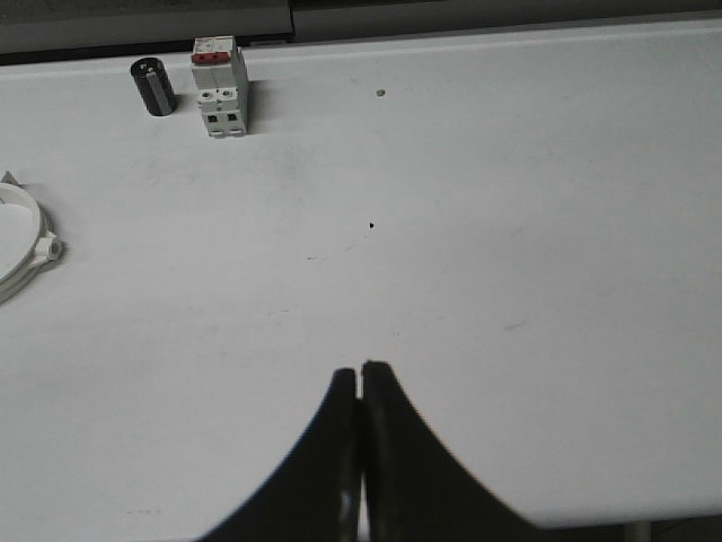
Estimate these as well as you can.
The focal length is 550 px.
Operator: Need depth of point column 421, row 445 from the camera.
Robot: Approximately 8.2 centimeters.
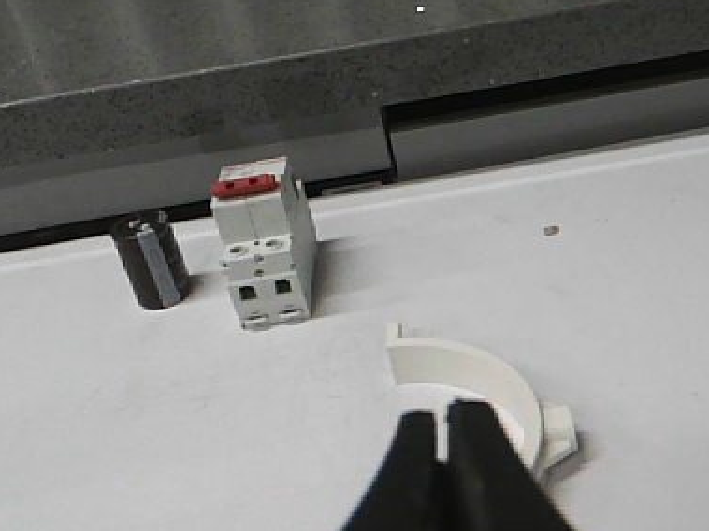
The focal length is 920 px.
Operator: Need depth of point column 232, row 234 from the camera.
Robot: Approximately 46.2 centimeters.
